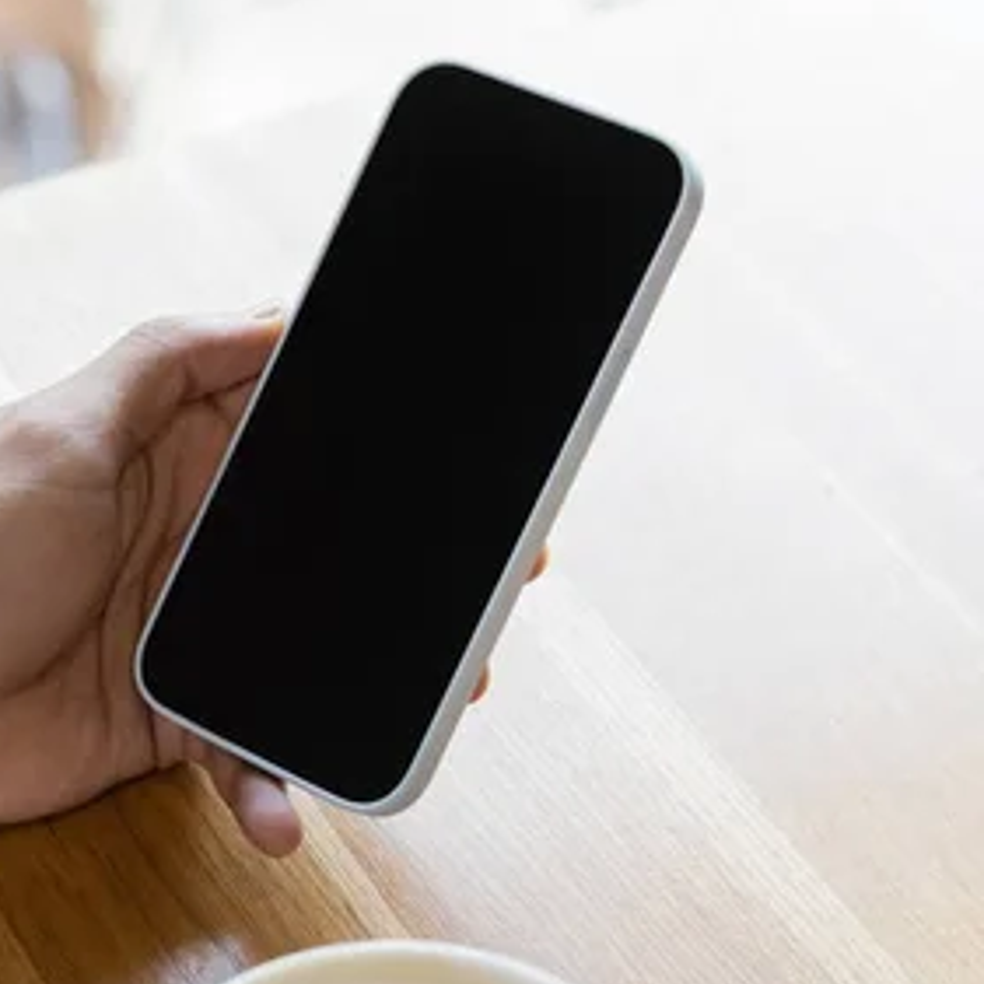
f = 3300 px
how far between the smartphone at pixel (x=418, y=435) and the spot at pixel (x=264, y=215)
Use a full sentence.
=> In the real scene, the smartphone at pixel (x=418, y=435) and the spot at pixel (x=264, y=215) are separated by 18.8 cm, point to point.
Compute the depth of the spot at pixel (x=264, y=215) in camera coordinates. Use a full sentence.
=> The estimated depth of the spot at pixel (x=264, y=215) from the camera is 82.7 cm.
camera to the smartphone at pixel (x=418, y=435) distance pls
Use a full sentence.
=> The scene depth at the smartphone at pixel (x=418, y=435) is 66.0 cm.
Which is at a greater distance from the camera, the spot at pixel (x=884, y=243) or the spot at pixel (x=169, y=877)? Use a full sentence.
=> Of the spot at pixel (x=884, y=243) and the spot at pixel (x=169, y=877), the one sitting further away is the spot at pixel (x=884, y=243).
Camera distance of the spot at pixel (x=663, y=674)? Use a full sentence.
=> The spot at pixel (x=663, y=674) is at a depth of 71.2 cm.
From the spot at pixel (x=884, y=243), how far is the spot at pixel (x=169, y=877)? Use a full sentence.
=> A straight line from the spot at pixel (x=884, y=243) to the spot at pixel (x=169, y=877) would be 26.8 cm long.
